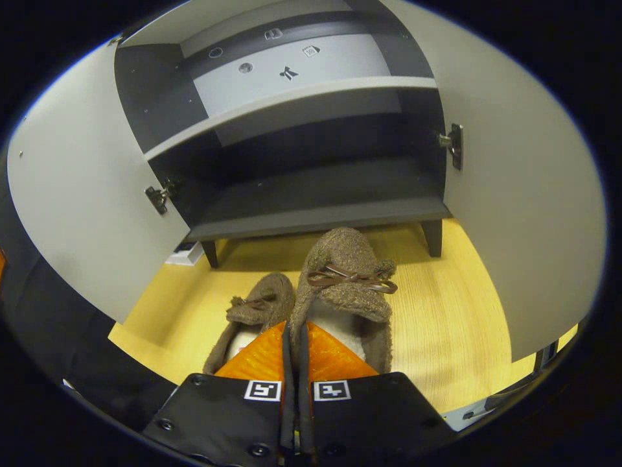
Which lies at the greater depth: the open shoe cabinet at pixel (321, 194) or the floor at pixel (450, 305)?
the open shoe cabinet
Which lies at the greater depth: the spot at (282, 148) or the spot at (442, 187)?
the spot at (282, 148)
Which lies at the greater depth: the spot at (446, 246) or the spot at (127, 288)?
the spot at (446, 246)
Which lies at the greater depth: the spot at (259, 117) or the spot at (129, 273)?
the spot at (259, 117)
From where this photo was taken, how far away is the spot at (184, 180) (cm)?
35.0 cm
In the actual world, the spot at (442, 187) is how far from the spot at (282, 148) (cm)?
37.9 cm
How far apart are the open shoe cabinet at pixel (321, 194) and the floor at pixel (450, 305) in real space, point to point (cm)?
30.1 cm
